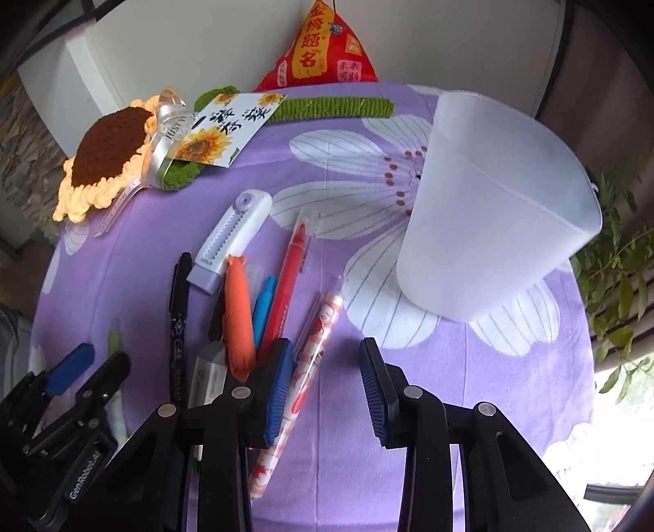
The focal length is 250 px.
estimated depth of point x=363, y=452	103 mm
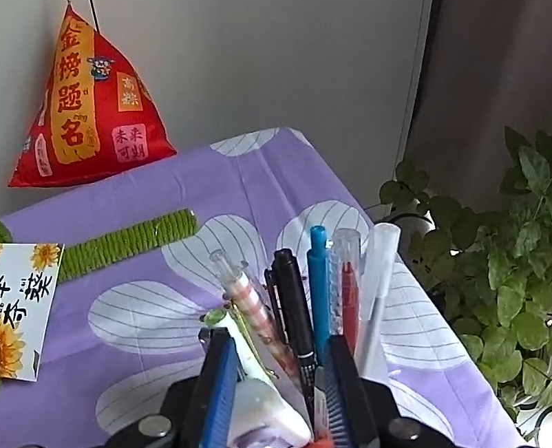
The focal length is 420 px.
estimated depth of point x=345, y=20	601 mm
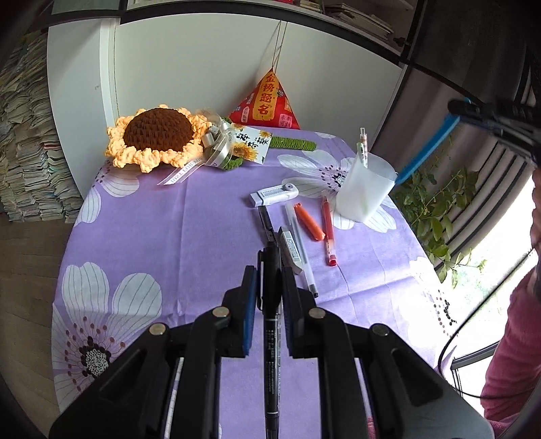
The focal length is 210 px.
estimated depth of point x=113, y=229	222 mm
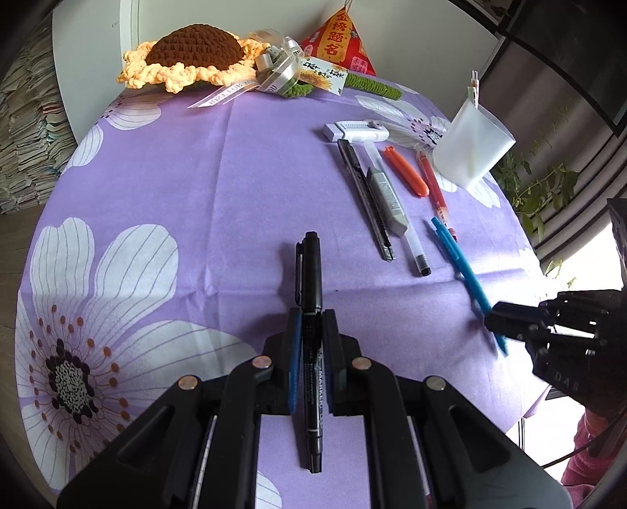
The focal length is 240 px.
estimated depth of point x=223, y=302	124 mm
